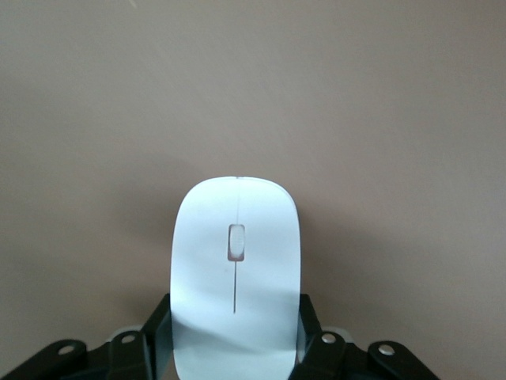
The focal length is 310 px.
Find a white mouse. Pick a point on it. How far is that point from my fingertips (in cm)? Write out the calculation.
Where the fingertips would meet: at (236, 309), depth ≈ 16.4 cm
White mouse: at (236, 264), depth ≈ 13.5 cm
Ahead = object depth - fingertip depth = 13.5 - 16.4 = -2.9 cm
Right of the fingertips ≈ 0.2 cm
Down from the fingertips ≈ -3.1 cm
Total distance = √(ahead² + right² + down²) = √((-2.9)² + 0.2² + (-3.1)²) = 4.2 cm
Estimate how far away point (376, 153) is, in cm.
19.6
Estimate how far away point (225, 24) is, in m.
0.188
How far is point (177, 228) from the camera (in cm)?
13.5
